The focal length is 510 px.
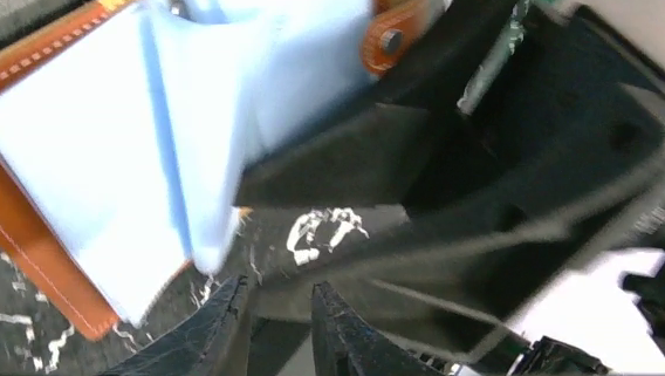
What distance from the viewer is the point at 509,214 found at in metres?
0.14

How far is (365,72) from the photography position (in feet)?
0.67

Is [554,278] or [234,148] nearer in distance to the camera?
[554,278]

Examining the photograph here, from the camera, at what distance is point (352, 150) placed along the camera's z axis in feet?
0.63

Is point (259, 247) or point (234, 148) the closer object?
point (234, 148)

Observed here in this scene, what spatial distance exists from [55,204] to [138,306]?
0.06m

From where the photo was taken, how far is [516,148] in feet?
0.58

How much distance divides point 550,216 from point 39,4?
141mm

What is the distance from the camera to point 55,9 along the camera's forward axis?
0.13m

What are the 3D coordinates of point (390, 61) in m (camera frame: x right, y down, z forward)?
(0.021, -0.047, 0.198)

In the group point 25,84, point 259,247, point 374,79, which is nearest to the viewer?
point 25,84

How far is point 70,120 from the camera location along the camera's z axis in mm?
128

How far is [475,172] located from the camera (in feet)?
0.62

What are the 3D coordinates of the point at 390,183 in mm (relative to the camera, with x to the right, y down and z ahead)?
(23, -2, 212)

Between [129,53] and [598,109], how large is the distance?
12.4cm

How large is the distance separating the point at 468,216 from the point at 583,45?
0.200 feet

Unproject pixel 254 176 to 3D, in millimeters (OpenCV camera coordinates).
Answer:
(-29, -4, 186)

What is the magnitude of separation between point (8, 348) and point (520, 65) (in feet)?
0.64

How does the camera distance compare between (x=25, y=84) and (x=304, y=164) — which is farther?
(x=304, y=164)

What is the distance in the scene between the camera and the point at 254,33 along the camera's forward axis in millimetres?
162

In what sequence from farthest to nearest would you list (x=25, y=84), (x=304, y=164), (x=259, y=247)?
(x=259, y=247)
(x=304, y=164)
(x=25, y=84)

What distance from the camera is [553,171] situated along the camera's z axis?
13.8 centimetres

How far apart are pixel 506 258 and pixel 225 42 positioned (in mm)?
110
